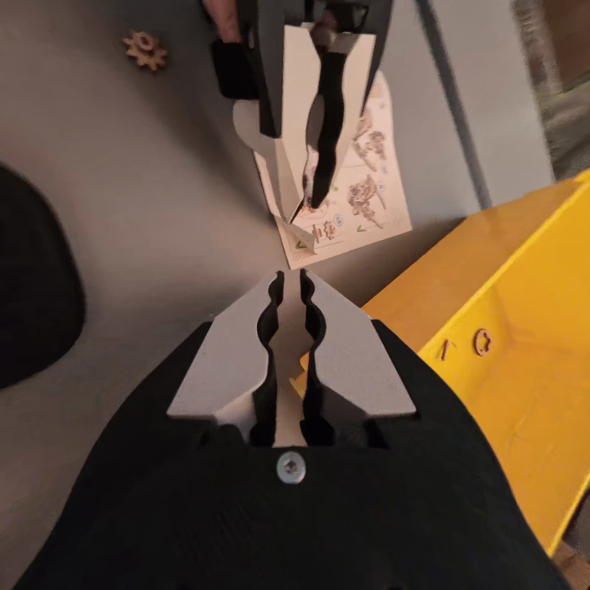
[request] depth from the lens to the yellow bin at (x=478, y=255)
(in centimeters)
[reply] Somewhere near 17.9 centimeters.
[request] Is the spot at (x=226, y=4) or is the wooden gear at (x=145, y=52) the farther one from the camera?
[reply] Looks like the wooden gear at (x=145, y=52).
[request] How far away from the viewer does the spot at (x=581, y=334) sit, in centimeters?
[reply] 27.1 centimeters or so.
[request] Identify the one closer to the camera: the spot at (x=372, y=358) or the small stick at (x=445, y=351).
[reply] It's the spot at (x=372, y=358).
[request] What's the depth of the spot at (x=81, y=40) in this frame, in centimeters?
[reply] 14.5 centimeters, roughly.
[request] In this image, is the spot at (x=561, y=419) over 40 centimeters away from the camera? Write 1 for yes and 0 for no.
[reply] 0
